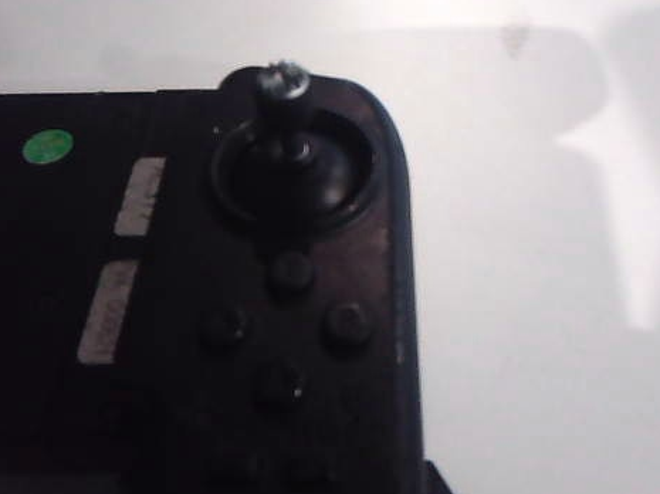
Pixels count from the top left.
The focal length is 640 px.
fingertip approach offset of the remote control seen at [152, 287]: 0.014 m
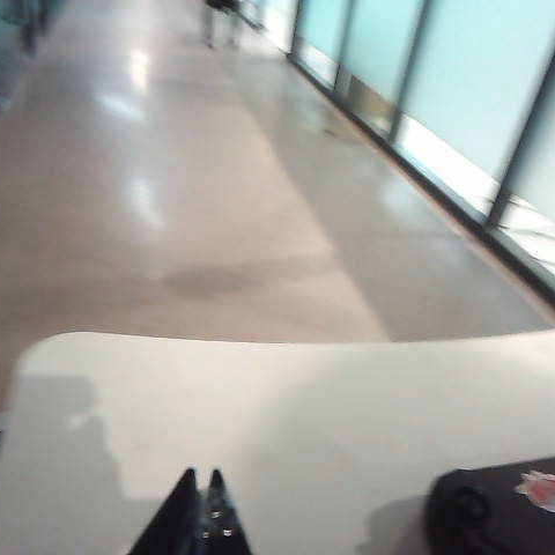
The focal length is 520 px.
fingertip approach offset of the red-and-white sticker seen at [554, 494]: 0.214 m
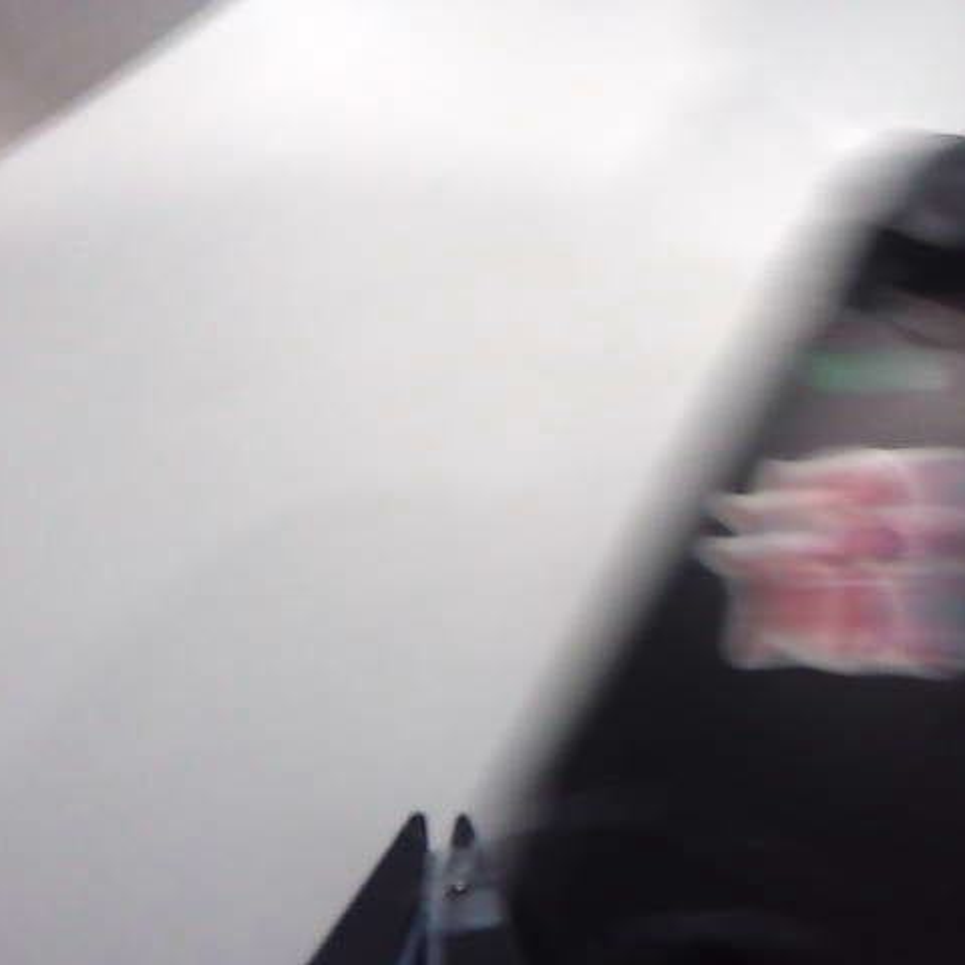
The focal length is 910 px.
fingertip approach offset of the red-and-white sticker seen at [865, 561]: 0.062 m
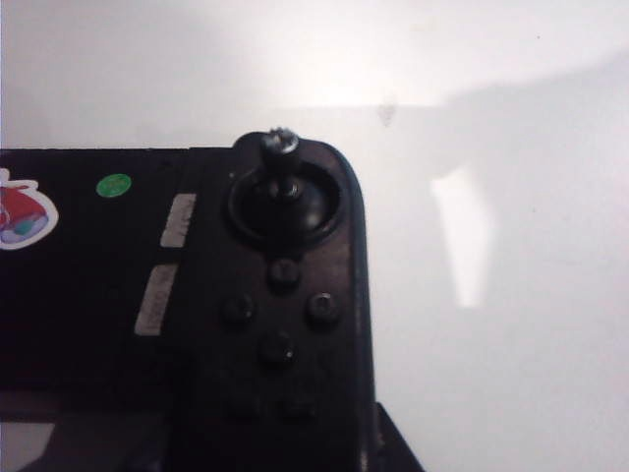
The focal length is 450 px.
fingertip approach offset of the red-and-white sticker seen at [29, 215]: 0.045 m
